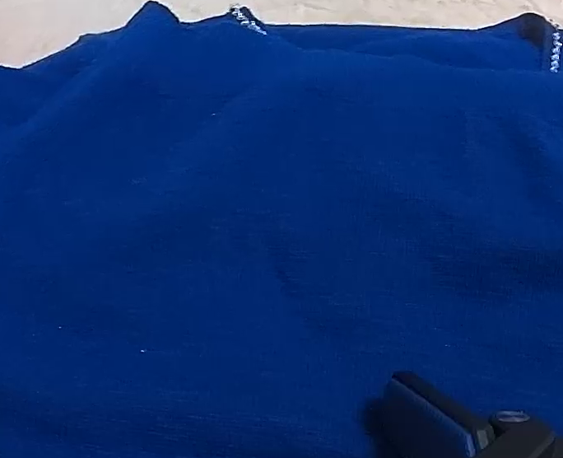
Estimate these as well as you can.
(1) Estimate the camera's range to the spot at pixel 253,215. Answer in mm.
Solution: 194 millimetres
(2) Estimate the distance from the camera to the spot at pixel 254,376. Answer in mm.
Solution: 155 millimetres
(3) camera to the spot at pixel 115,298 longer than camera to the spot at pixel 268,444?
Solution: yes
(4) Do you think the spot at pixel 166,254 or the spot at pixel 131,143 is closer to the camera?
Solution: the spot at pixel 166,254
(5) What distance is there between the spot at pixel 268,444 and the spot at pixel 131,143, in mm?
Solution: 123 millimetres
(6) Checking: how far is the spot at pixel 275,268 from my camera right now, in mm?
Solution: 180 millimetres
